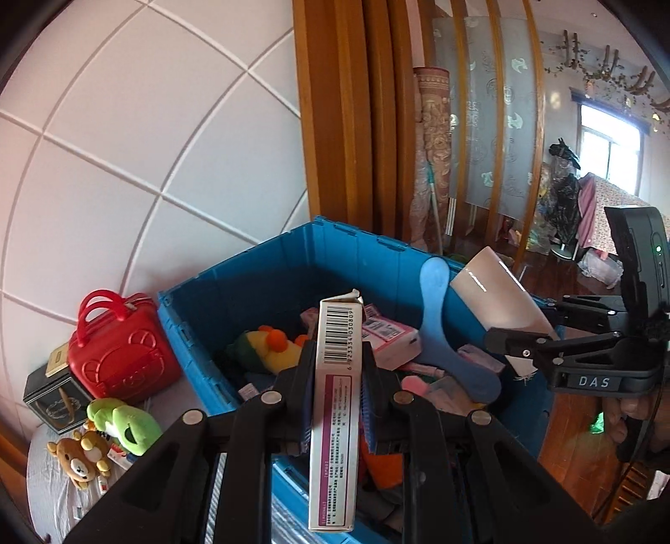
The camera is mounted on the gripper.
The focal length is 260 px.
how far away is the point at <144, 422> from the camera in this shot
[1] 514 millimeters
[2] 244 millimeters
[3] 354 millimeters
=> 3
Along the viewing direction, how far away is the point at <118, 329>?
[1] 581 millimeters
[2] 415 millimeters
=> 2
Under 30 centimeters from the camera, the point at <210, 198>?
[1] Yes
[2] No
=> 2
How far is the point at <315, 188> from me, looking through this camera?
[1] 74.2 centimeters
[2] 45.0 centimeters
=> 1
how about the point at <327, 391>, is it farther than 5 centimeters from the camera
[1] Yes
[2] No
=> 1
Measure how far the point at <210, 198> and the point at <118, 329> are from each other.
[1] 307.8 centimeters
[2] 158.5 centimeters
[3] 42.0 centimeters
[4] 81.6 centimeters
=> 3
